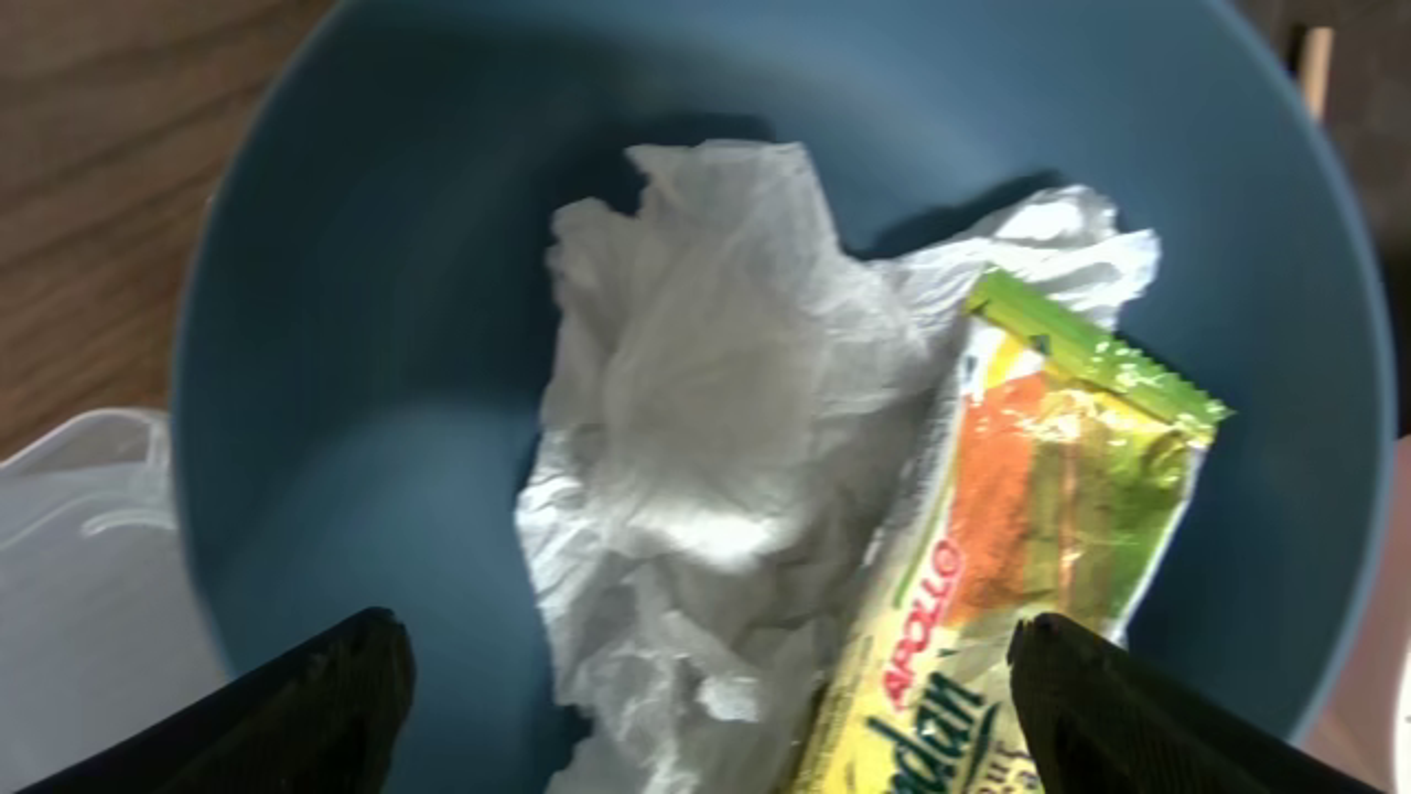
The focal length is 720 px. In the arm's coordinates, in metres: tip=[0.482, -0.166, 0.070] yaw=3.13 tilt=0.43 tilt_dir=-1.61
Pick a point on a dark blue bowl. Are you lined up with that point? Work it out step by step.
Dark blue bowl: at (457, 111)
Spot straight below the gripper: (702, 558)
Error right in the image ≈ -0.047 m
Error up in the image ≈ 0.086 m
Image right, in the arm's axes = (cos(yaw), sin(yaw)) = (cos(3.13), sin(3.13)) = (-1.000, 0.012)
Image up, in the arm's axes = (-sin(yaw), cos(yaw)) = (-0.012, -1.000)
Move = error right × image right + error up × image up = -0.047 × (-1.000, 0.012) + 0.086 × (-0.012, -1.000) = (0.046, -0.087) m
Goal = tip + move = (0.482, -0.166) + (0.046, -0.087) = (0.528, -0.253) m
Length of the move = √(0.046² + (-0.087)²) = 0.098 m
Lined up (within 0.02 m)? 0.098 ≥ 0.02, so no
